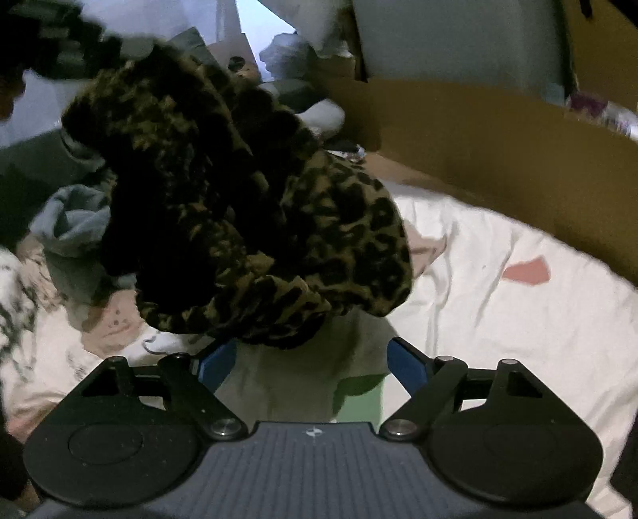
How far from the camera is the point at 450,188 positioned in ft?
1.718

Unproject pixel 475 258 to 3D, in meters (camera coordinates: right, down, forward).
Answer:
(0.209, -0.012, 0.345)

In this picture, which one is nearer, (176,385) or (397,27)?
(176,385)

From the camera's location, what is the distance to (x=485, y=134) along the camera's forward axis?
408 millimetres

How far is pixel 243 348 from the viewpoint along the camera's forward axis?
318 mm

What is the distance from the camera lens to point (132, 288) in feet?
1.524

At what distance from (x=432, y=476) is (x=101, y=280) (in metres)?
0.575

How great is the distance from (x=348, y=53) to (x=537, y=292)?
67.3cm

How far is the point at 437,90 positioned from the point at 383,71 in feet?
0.596

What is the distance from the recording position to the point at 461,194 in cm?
50.2

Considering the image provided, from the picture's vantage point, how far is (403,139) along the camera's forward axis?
1.947 ft

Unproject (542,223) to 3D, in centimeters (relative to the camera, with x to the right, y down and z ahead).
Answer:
(38.0, -7.3, 38.4)

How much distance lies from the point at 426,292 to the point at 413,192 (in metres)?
0.235

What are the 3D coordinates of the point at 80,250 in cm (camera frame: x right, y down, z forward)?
(-38.7, -2.7, 38.3)

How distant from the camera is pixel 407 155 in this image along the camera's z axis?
0.609 metres

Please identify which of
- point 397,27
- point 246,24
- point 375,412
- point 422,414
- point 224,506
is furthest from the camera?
point 246,24

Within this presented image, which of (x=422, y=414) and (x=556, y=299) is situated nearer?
(x=422, y=414)

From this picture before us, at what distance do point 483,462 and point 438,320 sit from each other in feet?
0.911

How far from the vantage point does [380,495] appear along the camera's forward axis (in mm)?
36

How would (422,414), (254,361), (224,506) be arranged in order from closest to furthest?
(224,506) < (422,414) < (254,361)

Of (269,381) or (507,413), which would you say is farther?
(269,381)

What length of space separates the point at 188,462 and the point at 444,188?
1.933 ft

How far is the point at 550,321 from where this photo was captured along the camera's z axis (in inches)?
9.88
